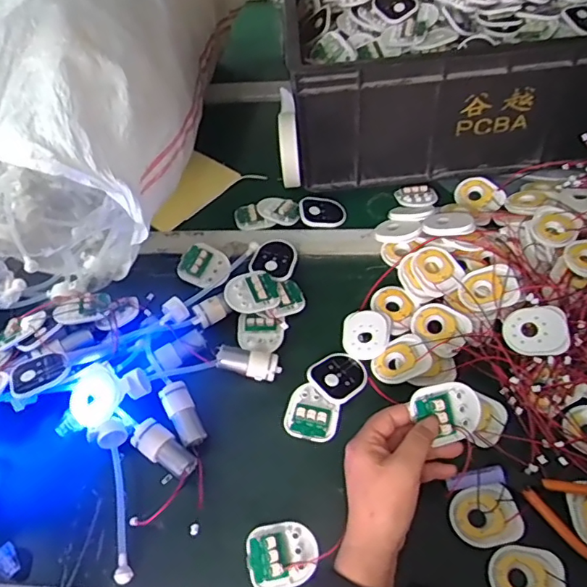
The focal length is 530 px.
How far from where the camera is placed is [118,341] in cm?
55.9

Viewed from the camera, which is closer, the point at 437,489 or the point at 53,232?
the point at 437,489

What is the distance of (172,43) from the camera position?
0.642 metres

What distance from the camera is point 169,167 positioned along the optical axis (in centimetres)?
62.7

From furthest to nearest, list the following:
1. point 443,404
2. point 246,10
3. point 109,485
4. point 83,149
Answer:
point 246,10 > point 83,149 > point 109,485 > point 443,404

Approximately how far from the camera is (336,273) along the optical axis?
1.984 feet

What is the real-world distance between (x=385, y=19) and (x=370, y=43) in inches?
1.46

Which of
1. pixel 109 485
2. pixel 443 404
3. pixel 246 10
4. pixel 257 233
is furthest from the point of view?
pixel 246 10

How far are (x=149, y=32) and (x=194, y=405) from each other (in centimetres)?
43.2

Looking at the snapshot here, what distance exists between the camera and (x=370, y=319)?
1.828 feet

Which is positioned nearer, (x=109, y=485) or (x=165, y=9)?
(x=109, y=485)

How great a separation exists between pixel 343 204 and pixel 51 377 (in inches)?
15.19

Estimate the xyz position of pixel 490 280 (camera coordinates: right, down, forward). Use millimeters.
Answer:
(201, -14, 542)

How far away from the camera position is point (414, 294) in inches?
22.51

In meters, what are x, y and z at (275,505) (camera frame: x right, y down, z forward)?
(-0.016, 0.195, 0.489)

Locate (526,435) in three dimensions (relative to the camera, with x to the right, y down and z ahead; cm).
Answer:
(21.4, 13.0, 48.6)

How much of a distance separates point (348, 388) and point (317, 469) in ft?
0.269

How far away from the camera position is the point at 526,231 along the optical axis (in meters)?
0.572

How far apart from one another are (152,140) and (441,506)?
0.479 metres

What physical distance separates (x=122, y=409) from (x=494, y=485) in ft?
1.149

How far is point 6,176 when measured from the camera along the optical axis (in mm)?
611

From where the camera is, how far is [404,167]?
25.67 inches
